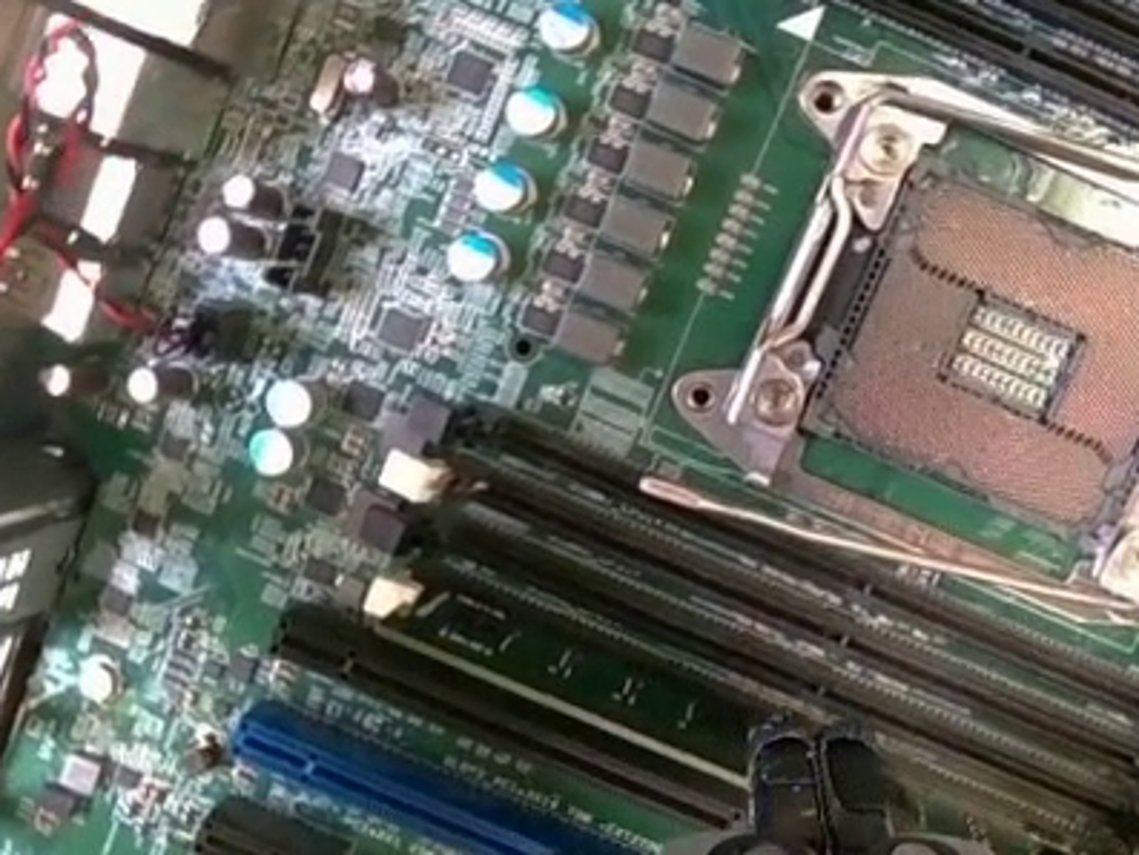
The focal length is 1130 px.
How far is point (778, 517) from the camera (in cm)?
20.2
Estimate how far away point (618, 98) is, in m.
0.19
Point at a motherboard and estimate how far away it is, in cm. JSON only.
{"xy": [532, 173], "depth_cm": 19.7}
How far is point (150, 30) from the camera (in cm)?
16.8
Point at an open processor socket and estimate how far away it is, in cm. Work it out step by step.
Pixel: (1022, 362)
Endpoints: (964, 491), (1078, 142)
Apparent size = √((1078 − 964)² + (491 − 142)²) = 367 px
Actual size ≈ 6.3 cm
Distance from the camera = focal length × actual size ÷ apparent size = 1130 × 6.3 ÷ 367 = 19.4 cm
